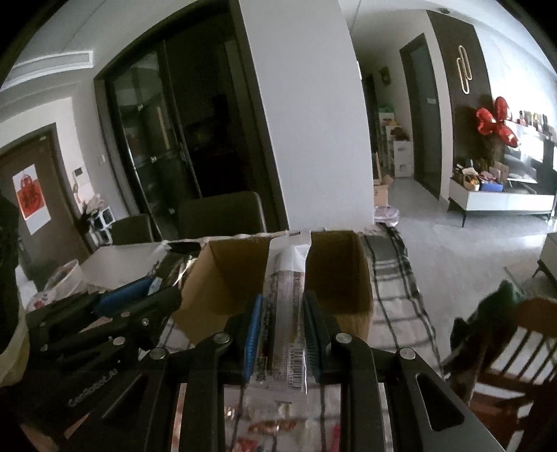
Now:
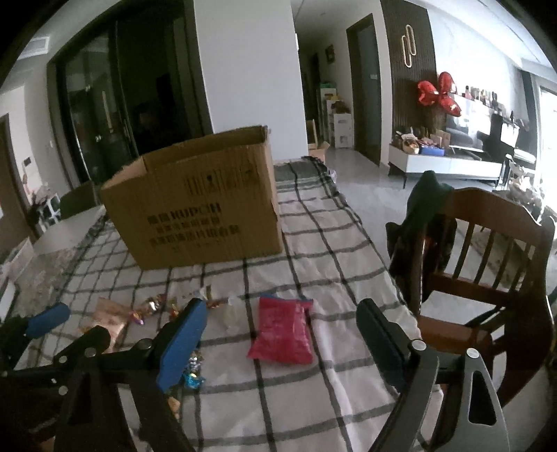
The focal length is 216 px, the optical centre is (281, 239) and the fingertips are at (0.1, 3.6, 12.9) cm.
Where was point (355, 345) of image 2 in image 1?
out of view
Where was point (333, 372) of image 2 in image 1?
out of view
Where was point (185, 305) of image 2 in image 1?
[263, 423]
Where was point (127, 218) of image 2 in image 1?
[201, 333]
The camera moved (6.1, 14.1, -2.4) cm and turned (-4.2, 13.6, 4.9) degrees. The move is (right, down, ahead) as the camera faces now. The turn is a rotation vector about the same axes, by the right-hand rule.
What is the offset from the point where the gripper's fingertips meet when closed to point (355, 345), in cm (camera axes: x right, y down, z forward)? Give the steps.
In image 1: out of view, so can't triangulate
Estimated depth ≈ 17.8 cm
Right of the camera ≈ 7.0 cm
Down from the camera ≈ 10.1 cm
From the fingertips = (right, down, depth) − fingertips = (7.0, 10.1, 17.8) − (0.1, 3.6, 12.9) = (6.9, 6.5, 4.9) cm
Would the fingertips close on that exact spot? no
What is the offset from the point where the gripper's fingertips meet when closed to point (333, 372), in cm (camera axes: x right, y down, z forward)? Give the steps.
In image 1: out of view, so can't triangulate
Estimated depth ≈ 15.4 cm
Right of the camera ≈ 4.4 cm
Down from the camera ≈ 11.3 cm
From the fingertips = (right, down, depth) − fingertips = (4.4, 11.3, 15.4) − (0.1, 3.6, 12.9) = (4.3, 7.7, 2.5) cm
Would the fingertips close on that exact spot? no
